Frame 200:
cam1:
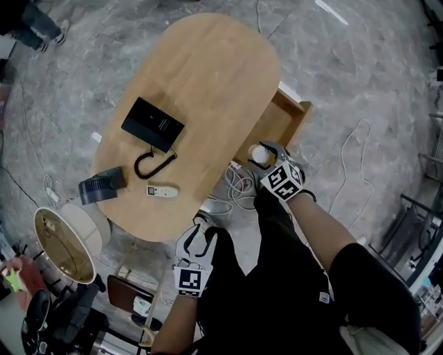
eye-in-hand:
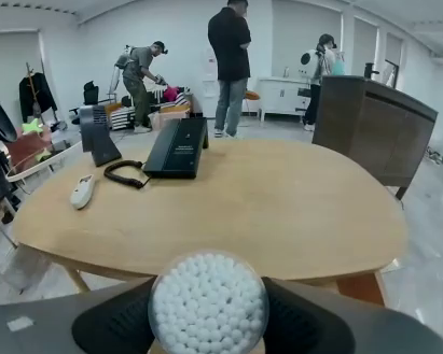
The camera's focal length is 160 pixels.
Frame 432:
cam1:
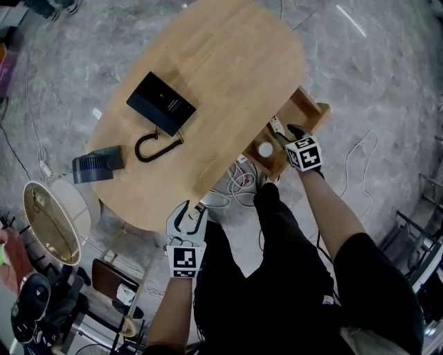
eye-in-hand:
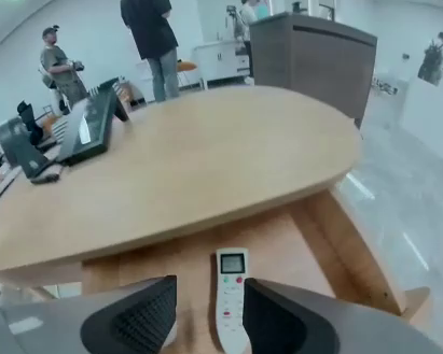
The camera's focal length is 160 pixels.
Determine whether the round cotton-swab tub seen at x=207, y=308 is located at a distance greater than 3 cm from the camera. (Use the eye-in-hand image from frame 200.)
Yes

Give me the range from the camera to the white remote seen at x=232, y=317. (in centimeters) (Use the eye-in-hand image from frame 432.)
14.8

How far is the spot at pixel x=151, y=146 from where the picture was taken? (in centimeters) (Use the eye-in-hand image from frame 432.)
26.0

